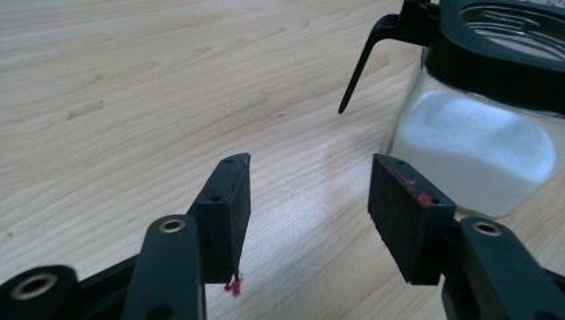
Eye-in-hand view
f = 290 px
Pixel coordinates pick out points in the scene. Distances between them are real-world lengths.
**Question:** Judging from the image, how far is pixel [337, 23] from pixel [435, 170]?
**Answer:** Close to 233 millimetres.

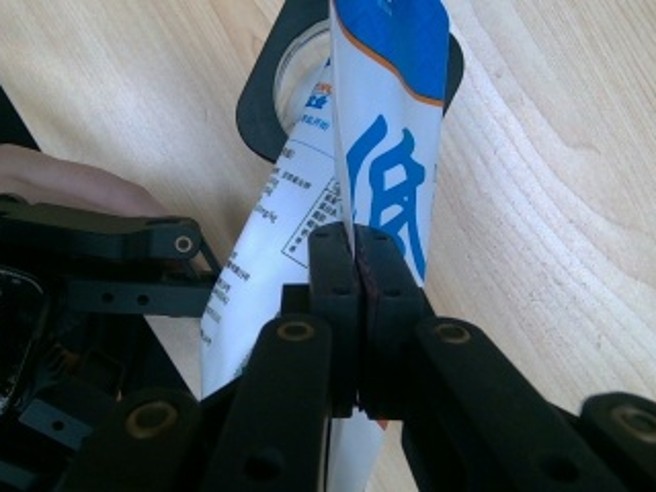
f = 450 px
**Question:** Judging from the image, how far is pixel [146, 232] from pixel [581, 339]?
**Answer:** Close to 239 millimetres.

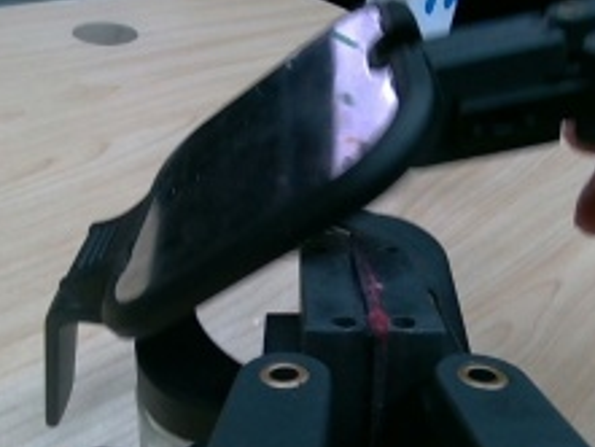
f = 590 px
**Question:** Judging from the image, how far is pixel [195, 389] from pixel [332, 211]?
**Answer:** Close to 37 millimetres.

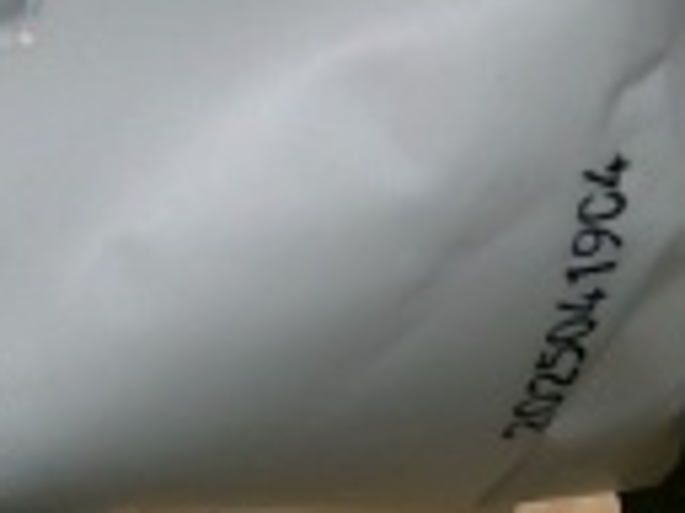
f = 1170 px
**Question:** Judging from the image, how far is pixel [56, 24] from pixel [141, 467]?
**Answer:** Close to 24 millimetres.

